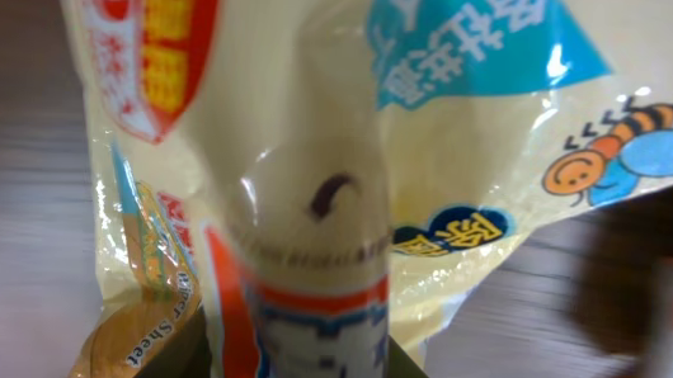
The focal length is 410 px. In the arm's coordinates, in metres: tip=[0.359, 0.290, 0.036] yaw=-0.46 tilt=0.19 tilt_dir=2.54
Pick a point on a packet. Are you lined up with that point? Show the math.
Packet: at (465, 143)
Where the gripper would land: (307, 229)
Offset right in the image ~ 0.042 m
Offset up in the image ~ 0.035 m
Image right, in the arm's axes = (cos(yaw), sin(yaw)) = (cos(-0.46), sin(-0.46)) = (0.896, -0.444)
Image up, in the arm's axes = (-sin(yaw), cos(yaw)) = (0.444, 0.896)
Move = offset right * image right + offset up * image up = 0.042 * (0.896, -0.444) + 0.035 * (0.444, 0.896) = (0.053, 0.013) m
Goal = tip + move = (0.359, 0.290) + (0.053, 0.013) = (0.412, 0.303) m
Distance to move = sqrt(0.053**2 + 0.013**2) = 0.055 m
Lined up (within 0.02 m)? 0.055 >= 0.02, so no
